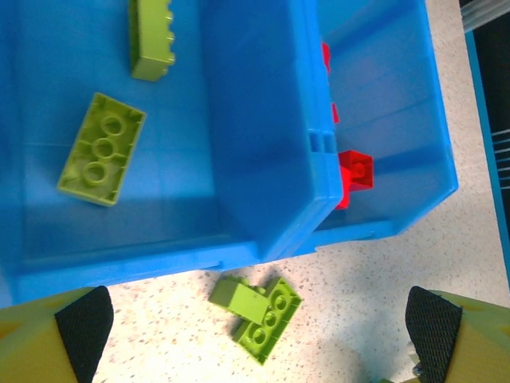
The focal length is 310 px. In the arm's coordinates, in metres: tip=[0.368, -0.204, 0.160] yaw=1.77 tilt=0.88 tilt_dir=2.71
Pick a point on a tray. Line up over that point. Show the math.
Tray: at (263, 200)
Spot straight below the gripper: (158, 282)
Error right in the picture ≈ 0.062 m
Error up in the picture ≈ 0.051 m
Picture right, in the arm's axes = (cos(yaw), sin(yaw)) = (cos(1.77), sin(1.77)) = (-0.198, 0.980)
Picture up, in the arm's axes = (-sin(yaw), cos(yaw)) = (-0.980, -0.198)
Move = error right × picture right + error up × picture up = 0.062 × (-0.198, 0.980) + 0.051 × (-0.980, -0.198) = (-0.062, 0.051) m
Target = tip + move = (0.368, -0.204) + (-0.062, 0.051) = (0.306, -0.153) m
Distance to move = √((-0.062)² + 0.051²) = 0.080 m
Already lined up (within 0.02 m)? 0.080 ≥ 0.02, so no
